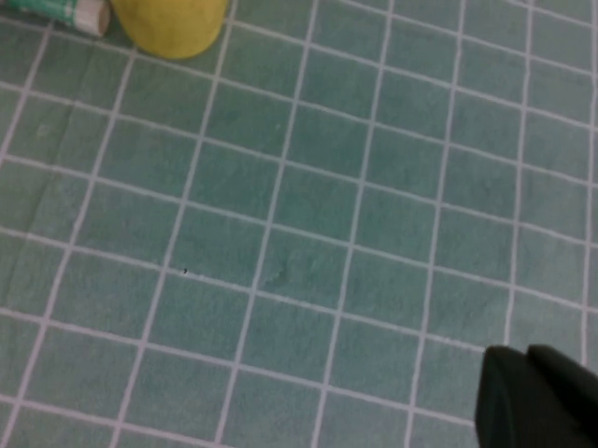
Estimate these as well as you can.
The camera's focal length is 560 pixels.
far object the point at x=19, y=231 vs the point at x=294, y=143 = the point at x=294, y=143
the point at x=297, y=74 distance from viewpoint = 35.6 cm
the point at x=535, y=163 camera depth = 37.1 cm
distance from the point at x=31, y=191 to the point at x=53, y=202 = 1.3 cm
